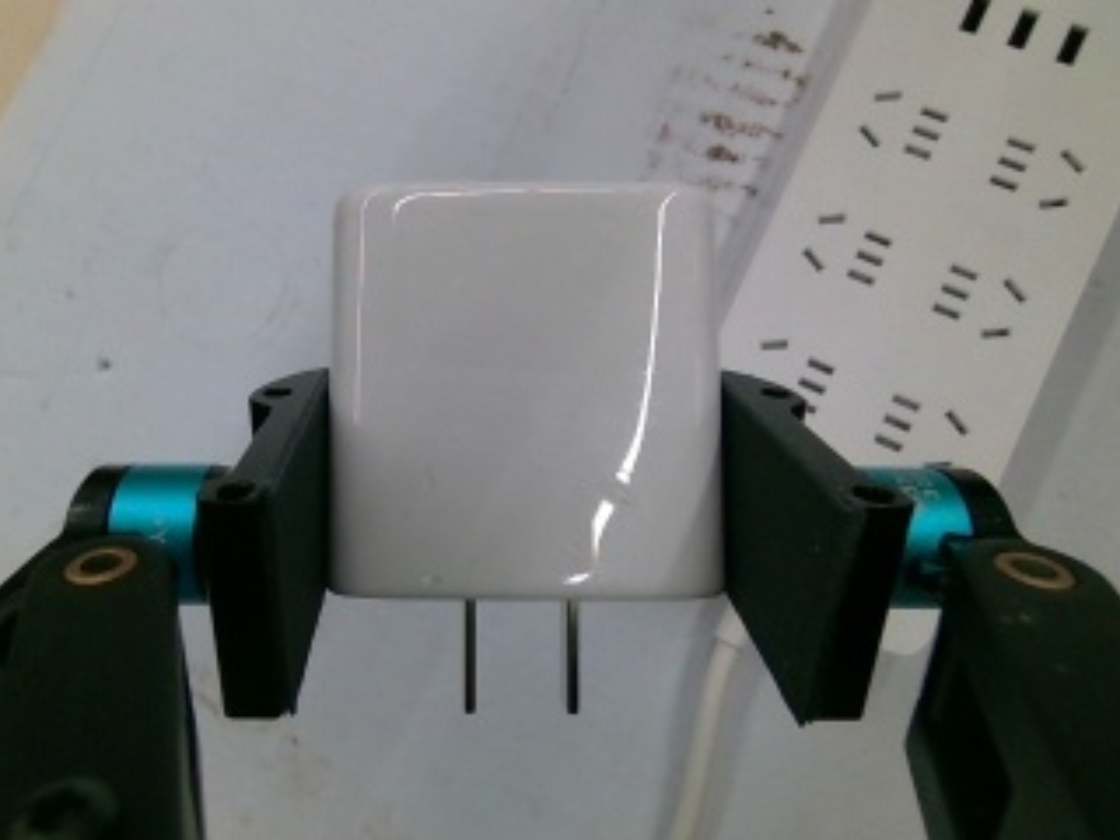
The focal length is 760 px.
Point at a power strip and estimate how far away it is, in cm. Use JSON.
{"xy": [918, 264], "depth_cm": 22.1}
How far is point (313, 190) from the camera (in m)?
0.28
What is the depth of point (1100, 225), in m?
0.21
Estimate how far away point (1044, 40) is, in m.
0.22
